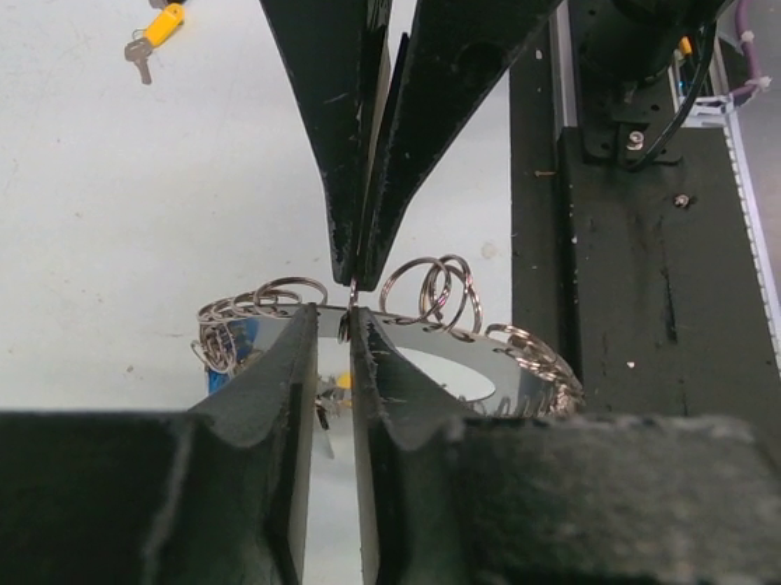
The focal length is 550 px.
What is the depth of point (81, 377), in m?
0.37
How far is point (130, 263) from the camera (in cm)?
40.1
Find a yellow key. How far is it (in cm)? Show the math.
Location: (170, 18)
Edges: (149, 41), (181, 6)
Size in the image = sqrt((181 - 149)^2 + (41 - 6)^2) = 47 px
Physical size ≈ 4.5 cm
Distance = focal length * physical size / size in the image = 550 * 4.5 / 47 = 52.7 cm
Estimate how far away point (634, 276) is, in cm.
36.9
